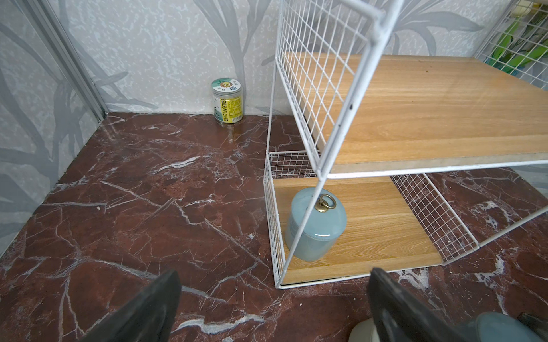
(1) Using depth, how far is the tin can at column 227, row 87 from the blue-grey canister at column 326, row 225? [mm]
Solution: 406 millimetres.
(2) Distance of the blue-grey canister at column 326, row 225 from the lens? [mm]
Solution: 259 millimetres.
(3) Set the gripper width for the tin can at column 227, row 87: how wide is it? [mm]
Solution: 75 millimetres.
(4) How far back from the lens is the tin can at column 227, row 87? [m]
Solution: 0.496 metres.
